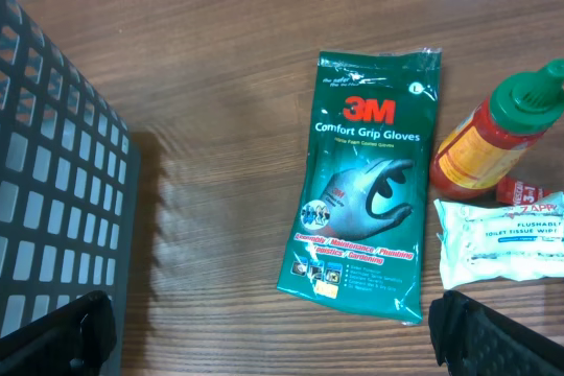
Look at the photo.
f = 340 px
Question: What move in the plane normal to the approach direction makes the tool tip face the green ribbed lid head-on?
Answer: right 15.7 cm; up 3.0 cm

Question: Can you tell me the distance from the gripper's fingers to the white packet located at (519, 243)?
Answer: 29.4 cm

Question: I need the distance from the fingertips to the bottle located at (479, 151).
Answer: 23.6 cm

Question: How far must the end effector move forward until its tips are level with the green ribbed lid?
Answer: 14.3 cm

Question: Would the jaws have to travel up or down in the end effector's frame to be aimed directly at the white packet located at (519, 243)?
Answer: down

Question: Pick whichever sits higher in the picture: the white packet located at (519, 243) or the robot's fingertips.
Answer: the white packet located at (519, 243)

